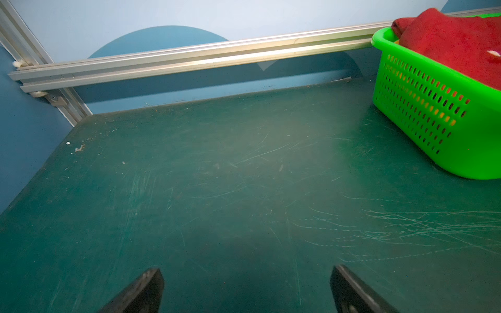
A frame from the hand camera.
How far apart are the fingertips and the green basket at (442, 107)? Tell me briefly. It's 0.248 meters.
